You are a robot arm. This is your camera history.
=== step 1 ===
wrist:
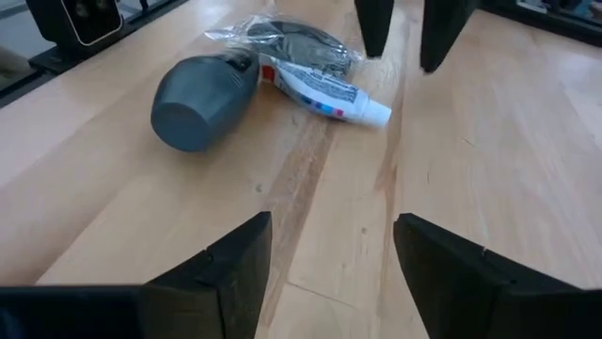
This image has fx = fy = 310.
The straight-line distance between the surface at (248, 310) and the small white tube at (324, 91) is 6.4 inches.
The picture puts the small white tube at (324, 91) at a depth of 8.3 inches.
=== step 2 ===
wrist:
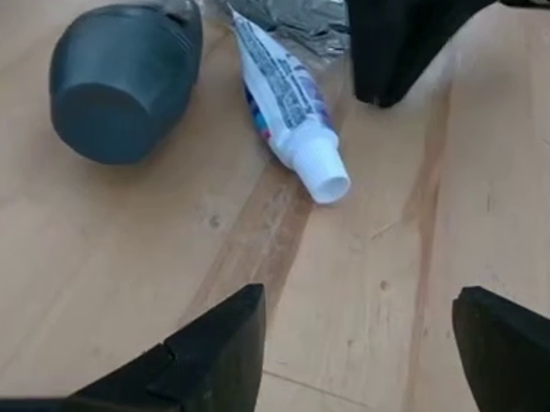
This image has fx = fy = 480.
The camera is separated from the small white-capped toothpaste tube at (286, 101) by 7.3 inches.
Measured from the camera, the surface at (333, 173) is 6.6 inches away.
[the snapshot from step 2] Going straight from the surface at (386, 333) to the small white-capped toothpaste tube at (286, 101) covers 3.7 inches.
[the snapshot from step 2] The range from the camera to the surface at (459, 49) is 11.0 inches.
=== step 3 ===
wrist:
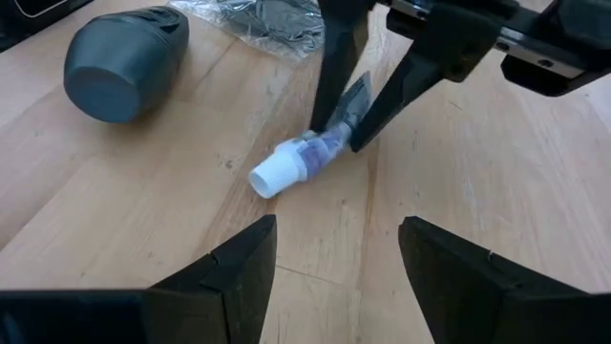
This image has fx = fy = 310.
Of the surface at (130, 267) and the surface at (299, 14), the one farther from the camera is the surface at (299, 14).
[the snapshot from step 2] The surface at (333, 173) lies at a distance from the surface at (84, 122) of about 3.2 inches.
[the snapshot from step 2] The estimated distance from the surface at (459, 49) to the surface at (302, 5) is 3.8 inches.
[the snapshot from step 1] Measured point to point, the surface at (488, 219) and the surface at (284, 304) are 5.5 inches apart.
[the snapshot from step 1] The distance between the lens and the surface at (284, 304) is 5.3 inches.
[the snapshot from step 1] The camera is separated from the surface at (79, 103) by 7.3 inches.
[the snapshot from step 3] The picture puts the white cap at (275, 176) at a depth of 5.3 inches.
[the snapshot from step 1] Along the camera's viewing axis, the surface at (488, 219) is 7.5 inches out.
